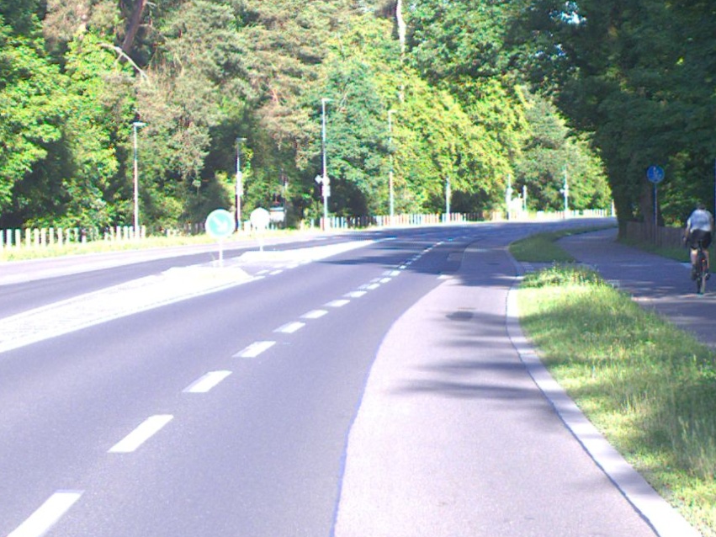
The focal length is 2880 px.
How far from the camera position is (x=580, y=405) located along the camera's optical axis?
2241 cm

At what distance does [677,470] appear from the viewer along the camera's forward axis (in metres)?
16.7

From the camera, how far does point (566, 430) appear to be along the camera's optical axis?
1961cm

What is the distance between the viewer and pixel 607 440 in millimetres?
19019

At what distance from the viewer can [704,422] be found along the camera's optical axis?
769 inches

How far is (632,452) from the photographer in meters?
18.1

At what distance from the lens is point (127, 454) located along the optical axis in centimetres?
1734

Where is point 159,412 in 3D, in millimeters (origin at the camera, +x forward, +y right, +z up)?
(20600, -1417, -1027)

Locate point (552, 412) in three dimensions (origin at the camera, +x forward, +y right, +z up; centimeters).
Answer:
(2167, 146, -107)

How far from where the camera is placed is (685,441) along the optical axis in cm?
1856

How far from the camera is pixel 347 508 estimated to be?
14.3 meters
